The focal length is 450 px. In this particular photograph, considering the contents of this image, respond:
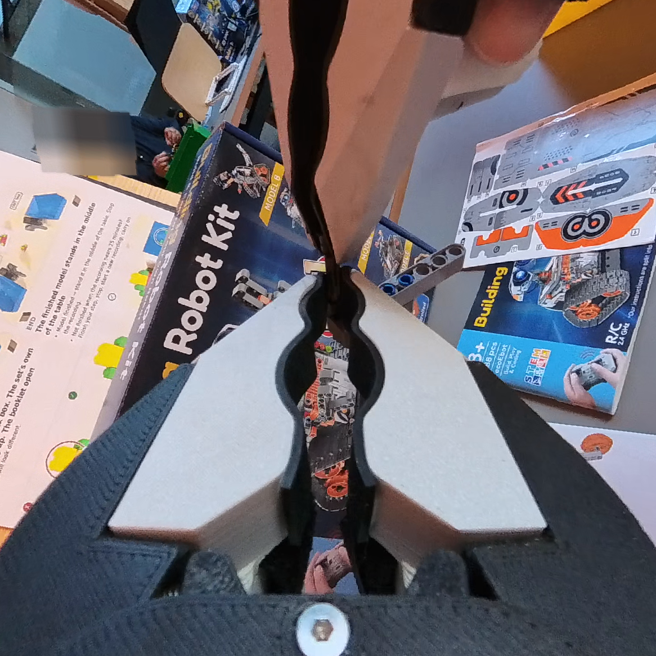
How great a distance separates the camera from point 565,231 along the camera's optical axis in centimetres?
31.8

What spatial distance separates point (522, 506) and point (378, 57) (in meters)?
0.085

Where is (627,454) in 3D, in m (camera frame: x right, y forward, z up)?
(0.162, 0.245, -0.068)

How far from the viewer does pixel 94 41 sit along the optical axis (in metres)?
3.684

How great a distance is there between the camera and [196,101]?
6.254 ft

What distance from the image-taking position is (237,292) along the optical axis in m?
0.308

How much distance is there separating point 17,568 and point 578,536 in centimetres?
7.6

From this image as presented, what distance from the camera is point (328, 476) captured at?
1.136 ft

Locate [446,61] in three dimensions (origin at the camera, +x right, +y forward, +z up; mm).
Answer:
(24, 89, 54)

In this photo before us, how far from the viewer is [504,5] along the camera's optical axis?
0.290 ft

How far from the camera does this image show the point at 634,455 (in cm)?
24.1

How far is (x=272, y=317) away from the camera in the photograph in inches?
4.34

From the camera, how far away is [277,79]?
118 mm

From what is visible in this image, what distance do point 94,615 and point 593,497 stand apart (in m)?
0.070

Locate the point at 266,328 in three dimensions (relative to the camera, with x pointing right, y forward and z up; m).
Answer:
(-0.014, 0.107, 0.000)
